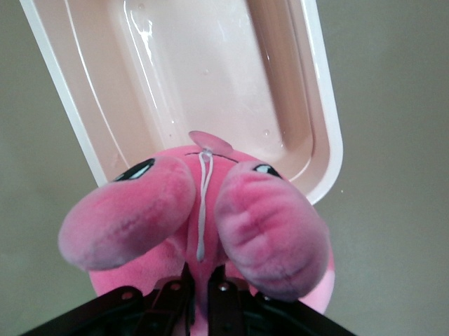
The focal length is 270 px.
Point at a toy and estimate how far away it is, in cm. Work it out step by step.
Pixel: (205, 206)
Edge pixels: (96, 189), (331, 289)
Apparent size = sqrt((331 - 96)^2 + (289 - 189)^2) = 255 px
Physical size ≈ 13.4 cm
Depth = focal length * physical size / apparent size = 270 * 13.4 / 255 = 14.2 cm
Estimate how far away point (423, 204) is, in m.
0.40
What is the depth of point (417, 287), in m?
0.43
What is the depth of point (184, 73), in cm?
36.7
